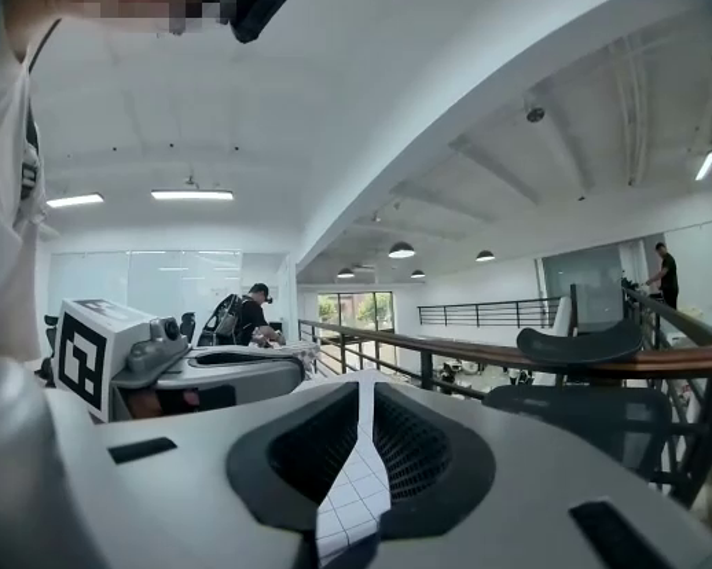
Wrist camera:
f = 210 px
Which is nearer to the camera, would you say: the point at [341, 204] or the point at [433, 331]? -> point at [341, 204]
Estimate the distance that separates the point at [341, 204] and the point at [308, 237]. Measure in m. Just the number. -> 1.5
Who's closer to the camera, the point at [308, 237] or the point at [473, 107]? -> point at [473, 107]
